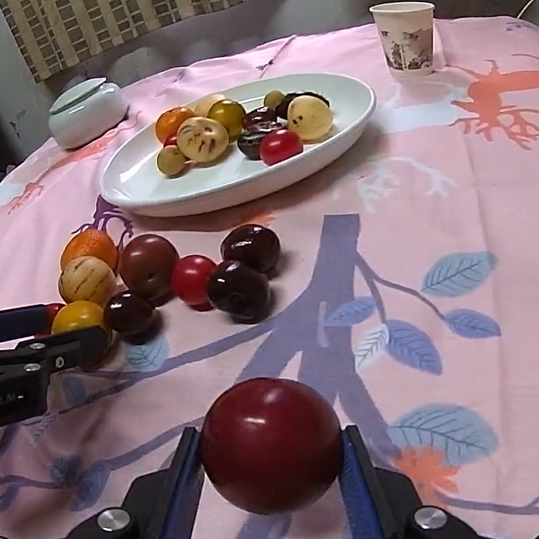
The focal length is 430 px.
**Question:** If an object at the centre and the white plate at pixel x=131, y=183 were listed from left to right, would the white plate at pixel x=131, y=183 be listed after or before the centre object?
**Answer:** before

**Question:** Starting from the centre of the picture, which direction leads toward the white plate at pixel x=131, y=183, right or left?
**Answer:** left

